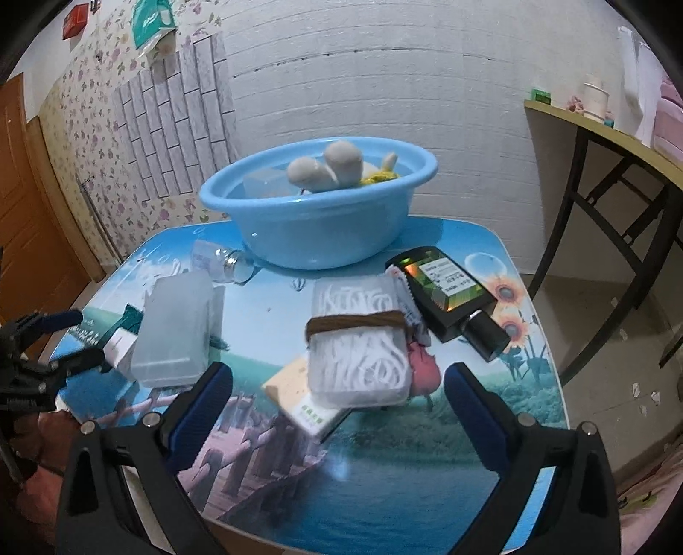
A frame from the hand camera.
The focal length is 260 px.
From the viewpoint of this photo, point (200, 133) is 28 in away.
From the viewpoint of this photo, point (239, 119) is 27 in away.
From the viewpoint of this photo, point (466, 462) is 4 in away.
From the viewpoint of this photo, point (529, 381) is 6 in away.
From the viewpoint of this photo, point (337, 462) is 5 in away.
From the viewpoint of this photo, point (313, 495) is 4 in away.
